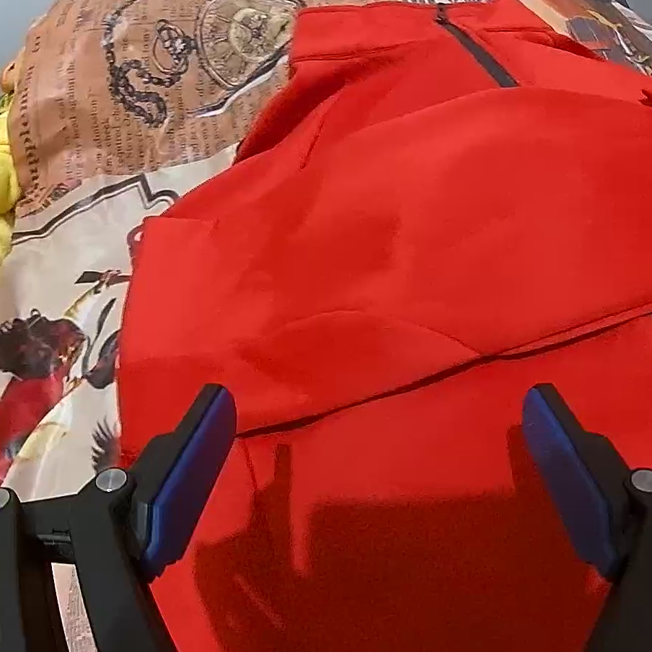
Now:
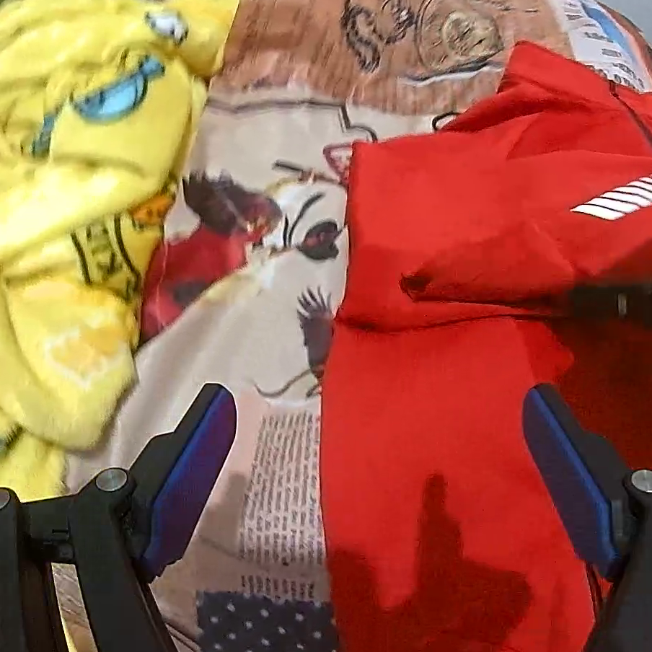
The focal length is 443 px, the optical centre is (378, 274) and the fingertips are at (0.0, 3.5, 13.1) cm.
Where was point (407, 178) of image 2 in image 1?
[182, 250]
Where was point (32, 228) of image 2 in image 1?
out of view
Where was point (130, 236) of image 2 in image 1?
out of view
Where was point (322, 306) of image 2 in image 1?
[111, 437]
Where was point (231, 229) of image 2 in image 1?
[49, 366]
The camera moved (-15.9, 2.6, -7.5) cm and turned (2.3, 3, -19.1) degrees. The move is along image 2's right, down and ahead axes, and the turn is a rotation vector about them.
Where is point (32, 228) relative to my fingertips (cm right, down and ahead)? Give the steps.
Same point in image 1: out of view, so can't triangulate
Depth by eye ≈ 19.3 cm
Right of the camera ≈ -19.6 cm
Down from the camera ≈ -2.6 cm
Offset = (right, down, depth) − fingertips = (-19.6, -2.6, 19.3) − (0.0, 3.5, 13.1) = (-19.6, -6.1, 6.2) cm
If I closed now, would that point be between the fingertips? no
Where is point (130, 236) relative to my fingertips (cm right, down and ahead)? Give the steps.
Same point in image 1: out of view, so can't triangulate
Depth by eye ≈ 22.3 cm
Right of the camera ≈ -14.1 cm
Down from the camera ≈ -2.2 cm
Offset = (right, down, depth) − fingertips = (-14.1, -2.2, 22.3) − (0.0, 3.5, 13.1) = (-14.1, -5.7, 9.2) cm
If I closed now, would that point be between the fingertips? no
